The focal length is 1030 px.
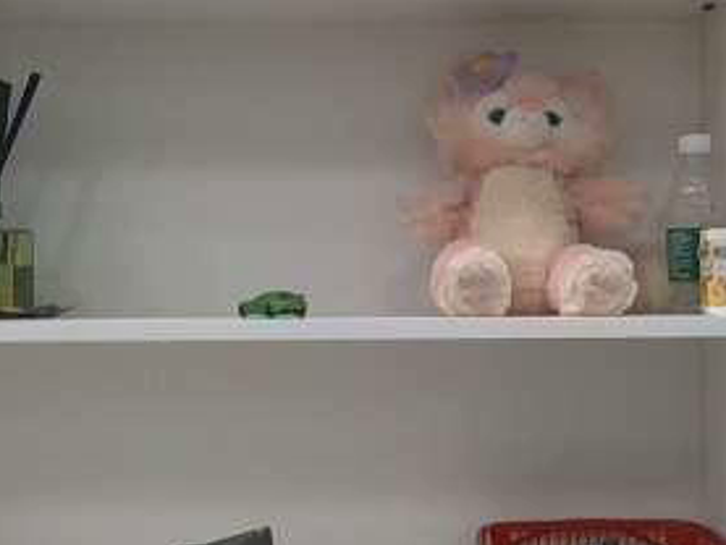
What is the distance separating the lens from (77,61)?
1169 millimetres

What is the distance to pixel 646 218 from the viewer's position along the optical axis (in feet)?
3.586

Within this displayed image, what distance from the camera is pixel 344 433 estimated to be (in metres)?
1.136

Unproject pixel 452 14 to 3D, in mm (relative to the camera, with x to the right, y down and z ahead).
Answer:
(97, -274, 1102)

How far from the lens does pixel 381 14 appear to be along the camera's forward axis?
110.8 cm

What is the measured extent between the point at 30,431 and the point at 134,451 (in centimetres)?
11.8

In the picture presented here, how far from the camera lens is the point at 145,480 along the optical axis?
115.3 centimetres

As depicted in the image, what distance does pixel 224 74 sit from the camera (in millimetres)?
1155

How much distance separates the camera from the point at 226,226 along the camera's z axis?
1152 millimetres

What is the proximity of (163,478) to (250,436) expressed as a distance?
106mm

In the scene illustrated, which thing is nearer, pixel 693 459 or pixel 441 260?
pixel 441 260

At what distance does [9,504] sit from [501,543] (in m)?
0.544

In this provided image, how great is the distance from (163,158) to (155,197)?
0.044 metres

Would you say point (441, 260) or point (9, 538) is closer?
point (441, 260)

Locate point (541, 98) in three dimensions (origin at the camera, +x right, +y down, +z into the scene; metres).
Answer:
(0.178, -0.172, 1.015)

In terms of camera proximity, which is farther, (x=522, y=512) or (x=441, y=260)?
(x=522, y=512)

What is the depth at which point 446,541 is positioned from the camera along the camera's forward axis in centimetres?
112.4

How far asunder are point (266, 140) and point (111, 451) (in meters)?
0.383

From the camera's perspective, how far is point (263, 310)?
978mm

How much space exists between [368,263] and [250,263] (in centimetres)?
12.9

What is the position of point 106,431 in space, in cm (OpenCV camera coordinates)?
(-28.0, 17.6, 115.8)
